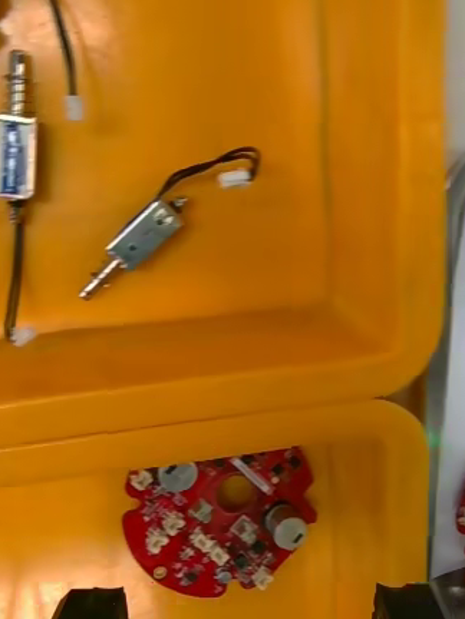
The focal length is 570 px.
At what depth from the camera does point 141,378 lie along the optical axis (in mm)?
194

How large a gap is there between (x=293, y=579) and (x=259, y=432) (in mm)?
137

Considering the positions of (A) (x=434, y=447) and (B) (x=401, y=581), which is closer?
(B) (x=401, y=581)

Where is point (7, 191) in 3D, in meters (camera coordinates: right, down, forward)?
(-0.085, -0.044, 0.218)

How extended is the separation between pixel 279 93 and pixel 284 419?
13.3 centimetres

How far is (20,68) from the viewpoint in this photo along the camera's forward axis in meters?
0.218

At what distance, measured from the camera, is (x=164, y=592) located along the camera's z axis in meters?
0.279

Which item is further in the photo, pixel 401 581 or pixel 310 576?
pixel 310 576

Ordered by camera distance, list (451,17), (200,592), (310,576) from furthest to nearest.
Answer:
1. (310,576)
2. (200,592)
3. (451,17)

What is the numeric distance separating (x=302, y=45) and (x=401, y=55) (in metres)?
0.069

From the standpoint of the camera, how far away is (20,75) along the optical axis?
0.219 metres

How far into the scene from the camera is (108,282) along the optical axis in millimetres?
243

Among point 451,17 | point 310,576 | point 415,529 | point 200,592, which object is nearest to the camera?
point 415,529

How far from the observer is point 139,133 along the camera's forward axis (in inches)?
9.14

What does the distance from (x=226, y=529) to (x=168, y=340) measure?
0.099 m

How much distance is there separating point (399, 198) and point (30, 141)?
0.136m

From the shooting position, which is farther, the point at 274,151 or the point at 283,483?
the point at 283,483

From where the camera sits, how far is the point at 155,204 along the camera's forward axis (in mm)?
225

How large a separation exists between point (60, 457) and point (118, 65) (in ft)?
0.493

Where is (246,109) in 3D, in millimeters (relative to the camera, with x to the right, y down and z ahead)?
(6, -82, 235)

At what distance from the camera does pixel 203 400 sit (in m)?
0.192

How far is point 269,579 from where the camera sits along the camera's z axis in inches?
10.57

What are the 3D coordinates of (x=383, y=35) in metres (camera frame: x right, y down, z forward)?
(0.048, -0.087, 0.180)
